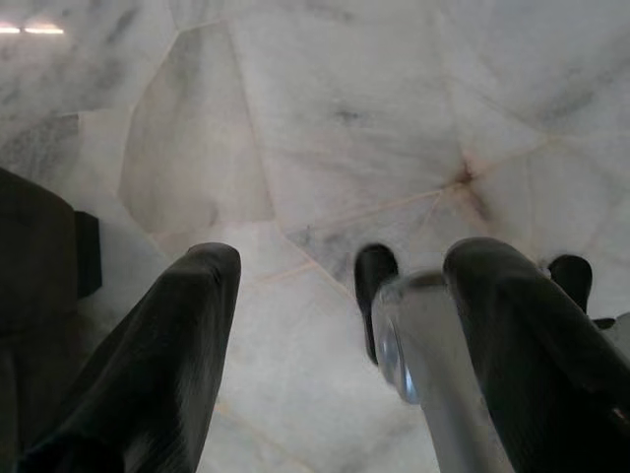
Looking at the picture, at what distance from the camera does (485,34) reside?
61.5 cm

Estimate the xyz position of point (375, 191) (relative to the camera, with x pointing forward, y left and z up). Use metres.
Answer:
(0.630, -0.097, 0.071)

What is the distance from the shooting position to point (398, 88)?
62.5cm

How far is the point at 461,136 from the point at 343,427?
505mm

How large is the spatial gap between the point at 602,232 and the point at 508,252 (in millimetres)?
662

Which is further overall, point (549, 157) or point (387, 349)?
point (549, 157)

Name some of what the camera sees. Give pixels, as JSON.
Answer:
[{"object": "dark mass", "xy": [38, 296]}]

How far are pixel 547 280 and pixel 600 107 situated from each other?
69.6 centimetres

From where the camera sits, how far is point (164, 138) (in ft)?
2.139

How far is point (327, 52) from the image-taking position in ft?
2.067

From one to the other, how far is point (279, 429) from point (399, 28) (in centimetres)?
67.7

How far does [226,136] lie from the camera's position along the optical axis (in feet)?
2.112

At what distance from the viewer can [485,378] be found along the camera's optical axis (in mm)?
83

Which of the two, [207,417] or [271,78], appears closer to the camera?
[207,417]

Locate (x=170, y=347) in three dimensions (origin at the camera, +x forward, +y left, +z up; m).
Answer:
(0.061, 0.022, -0.017)

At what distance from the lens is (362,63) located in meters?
0.627

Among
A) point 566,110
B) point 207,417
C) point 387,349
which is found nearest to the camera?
point 207,417

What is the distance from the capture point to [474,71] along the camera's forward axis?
61.7 cm
